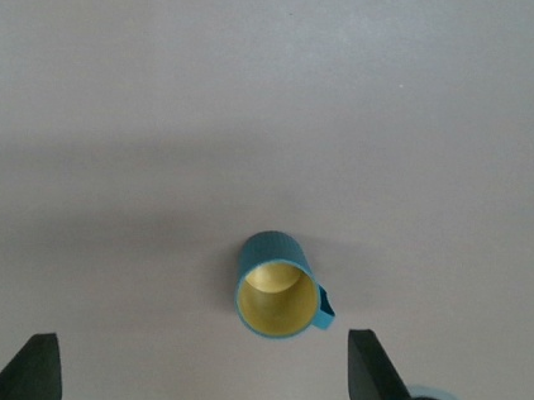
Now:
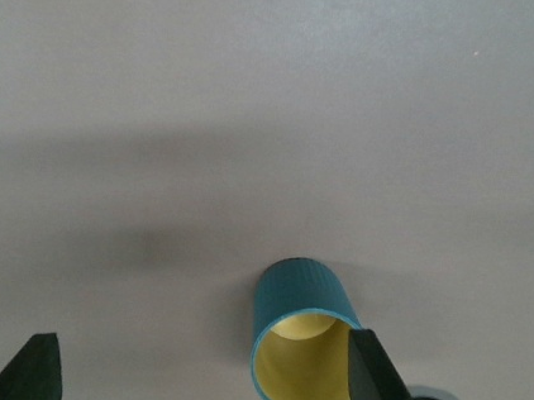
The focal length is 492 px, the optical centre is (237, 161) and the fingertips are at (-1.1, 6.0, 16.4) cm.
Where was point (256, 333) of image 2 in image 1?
[239, 277]
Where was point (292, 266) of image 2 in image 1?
[267, 236]
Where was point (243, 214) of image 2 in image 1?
[231, 199]
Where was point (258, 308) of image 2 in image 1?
[241, 263]
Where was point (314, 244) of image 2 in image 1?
[284, 222]
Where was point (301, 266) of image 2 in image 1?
[274, 236]
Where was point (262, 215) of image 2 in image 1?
[245, 200]
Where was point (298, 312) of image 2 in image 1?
[272, 260]
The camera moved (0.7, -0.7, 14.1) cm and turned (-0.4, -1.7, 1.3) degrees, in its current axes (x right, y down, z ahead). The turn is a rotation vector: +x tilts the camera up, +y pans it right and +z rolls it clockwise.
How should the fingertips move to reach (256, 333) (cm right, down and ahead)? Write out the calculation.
Match in image 1: (239, 277)
Lens distortion: small
Corrected for the turn = (239, 277) rotated by (0.4, 1.7, -1.3) degrees = (256, 273)
Parallax in y = 273 - 333 = -60 px
Pixels from centre = 273 - 161 = 112 px
Depth = (focal length × move down - pixels from centre × move ahead) / parallax = (492 × (-0.7) - 112 × 14.1) / (-60) = (-344.4 - 1579.2) / (-60) = -1923.6 / (-60) = 32.1 cm
Right of the camera = (x - centre x) × depth / focal length = (256 - 237) × 32.1 / 492 = 1.2 cm
Down from the camera = (y - centre y) × depth / focal length = (333 - 161) × 32.1 / 492 = 11.2 cm
Offset = (right, down, depth) - fingertips = (1.2, 11.2, 32.1) - (-1.1, 6.0, 16.4) = (2.3, 5.2, 15.7) cm
Between the fingers? no
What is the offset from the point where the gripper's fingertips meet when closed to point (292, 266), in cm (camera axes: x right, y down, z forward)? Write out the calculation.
Match in image 1: (267, 236)
Lens distortion: small
Corrected for the turn = (267, 236) rotated by (0.4, 1.7, -1.3) degrees = (283, 232)
Parallax in y = 232 - 266 = -34 px
Pixels from centre = 232 - 161 = 71 px
Depth = (focal length × move down - pixels from centre × move ahead) / parallax = (492 × (-0.7) - 71 × 14.1) / (-34) = (-344.4 - 1001.1) / (-34) = -1345.5 / (-34) = 39.6 cm
Right of the camera = (x - centre x) × depth / focal length = (292 - 237) × 39.6 / 492 = 4.4 cm
Down from the camera = (y - centre y) × depth / focal length = (266 - 161) × 39.6 / 492 = 8.5 cm
Offset = (right, down, depth) - fingertips = (4.4, 8.5, 39.6) - (-1.1, 6.0, 16.4) = (5.5, 2.5, 23.2) cm
Between the fingers? no
